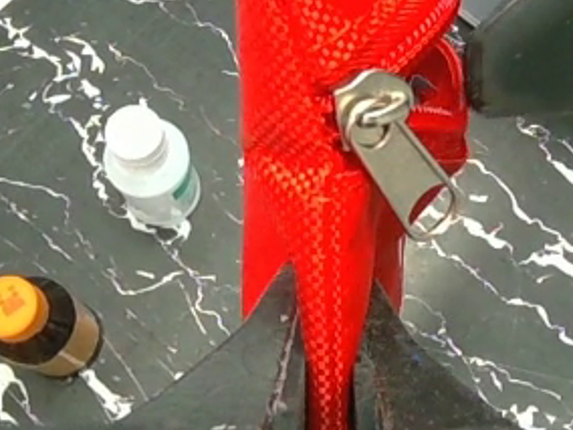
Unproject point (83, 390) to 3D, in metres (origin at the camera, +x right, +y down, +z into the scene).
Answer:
(-0.114, 0.099, 0.460)

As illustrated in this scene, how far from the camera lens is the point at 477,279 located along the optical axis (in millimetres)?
476

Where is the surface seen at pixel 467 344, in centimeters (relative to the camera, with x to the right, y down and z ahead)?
(10.7, 7.6, 46.5)

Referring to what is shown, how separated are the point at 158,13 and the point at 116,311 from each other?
7.94 inches

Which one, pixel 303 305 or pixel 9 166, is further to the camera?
pixel 9 166

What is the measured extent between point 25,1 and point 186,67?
0.121 meters

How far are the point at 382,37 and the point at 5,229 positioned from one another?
43.2 centimetres

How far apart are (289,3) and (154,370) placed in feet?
1.292

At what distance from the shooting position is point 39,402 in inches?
18.03

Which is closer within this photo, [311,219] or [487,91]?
[311,219]

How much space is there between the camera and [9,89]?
1.697ft

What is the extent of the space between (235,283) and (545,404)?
0.640 feet

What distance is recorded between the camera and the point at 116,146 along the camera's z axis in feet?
1.302

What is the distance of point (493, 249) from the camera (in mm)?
482

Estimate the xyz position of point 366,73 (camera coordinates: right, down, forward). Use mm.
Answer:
(10, -17, 96)

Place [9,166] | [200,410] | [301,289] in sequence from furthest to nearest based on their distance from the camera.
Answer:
[9,166], [301,289], [200,410]

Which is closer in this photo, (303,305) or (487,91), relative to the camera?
(303,305)

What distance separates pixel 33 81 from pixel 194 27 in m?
0.110

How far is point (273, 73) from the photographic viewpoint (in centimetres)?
9.9

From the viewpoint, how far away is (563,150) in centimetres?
50.1

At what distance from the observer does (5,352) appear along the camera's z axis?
0.398 m

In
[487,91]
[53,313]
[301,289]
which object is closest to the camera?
[301,289]

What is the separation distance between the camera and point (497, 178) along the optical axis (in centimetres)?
49.6
